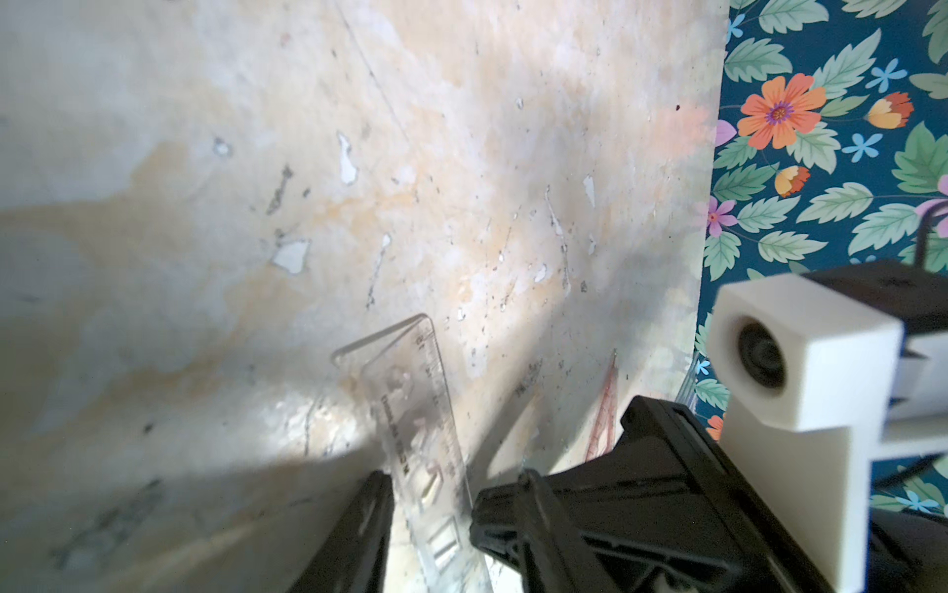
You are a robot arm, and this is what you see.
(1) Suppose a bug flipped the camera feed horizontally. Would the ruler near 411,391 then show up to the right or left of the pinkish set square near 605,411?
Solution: right
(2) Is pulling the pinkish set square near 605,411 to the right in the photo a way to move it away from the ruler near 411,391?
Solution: yes
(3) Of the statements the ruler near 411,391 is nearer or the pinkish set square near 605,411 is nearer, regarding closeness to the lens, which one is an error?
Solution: the pinkish set square is nearer
